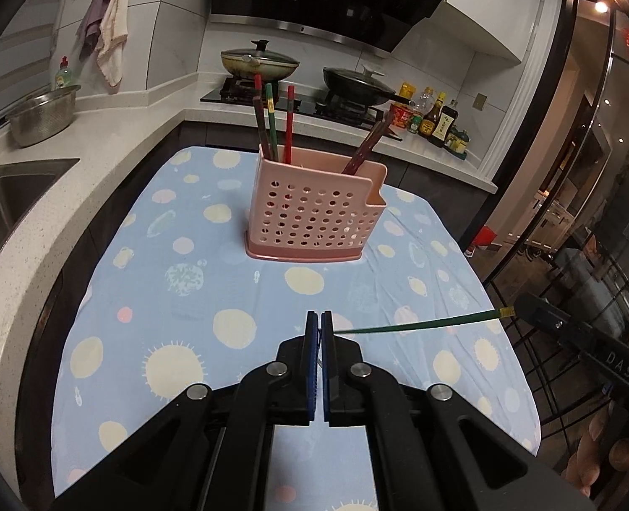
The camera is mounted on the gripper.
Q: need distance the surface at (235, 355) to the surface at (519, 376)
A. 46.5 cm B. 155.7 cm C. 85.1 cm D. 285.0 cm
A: A
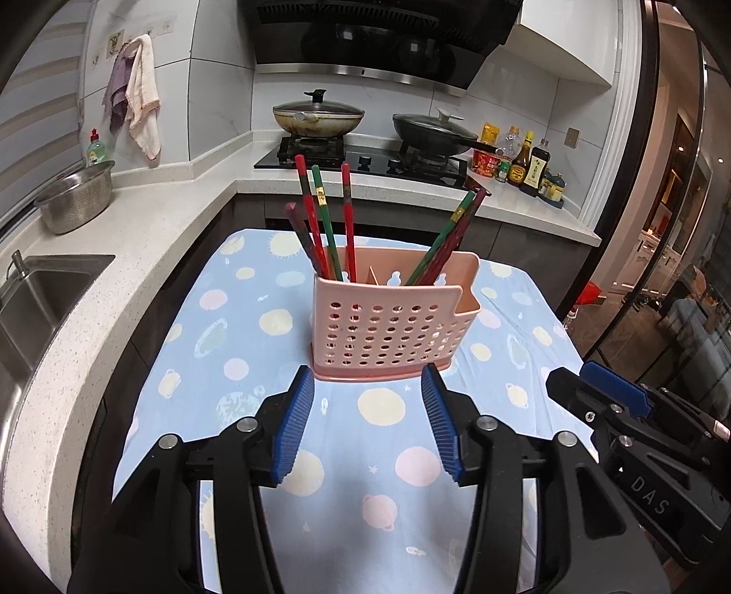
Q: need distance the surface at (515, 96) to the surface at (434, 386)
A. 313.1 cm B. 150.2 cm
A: B
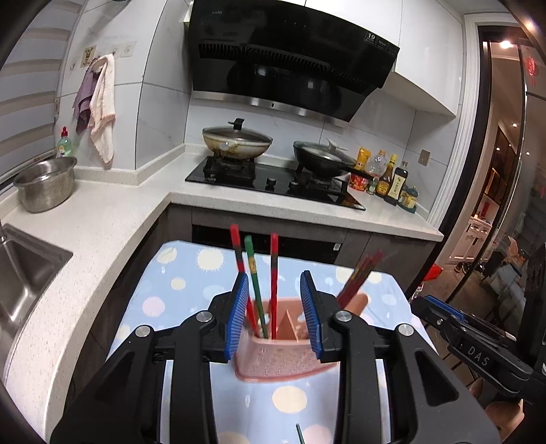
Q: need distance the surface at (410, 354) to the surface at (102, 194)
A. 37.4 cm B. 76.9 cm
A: B
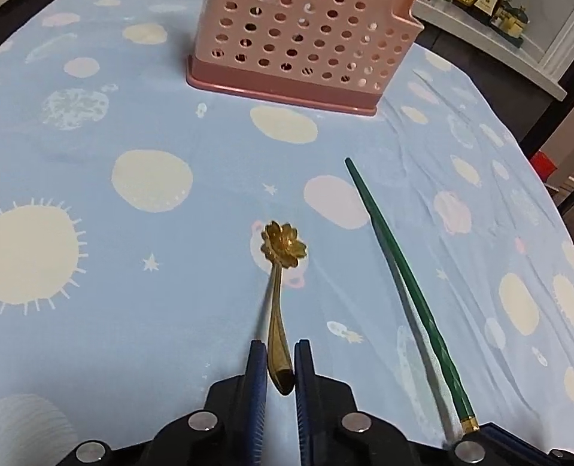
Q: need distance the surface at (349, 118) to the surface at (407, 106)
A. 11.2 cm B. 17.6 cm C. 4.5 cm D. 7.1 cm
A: A
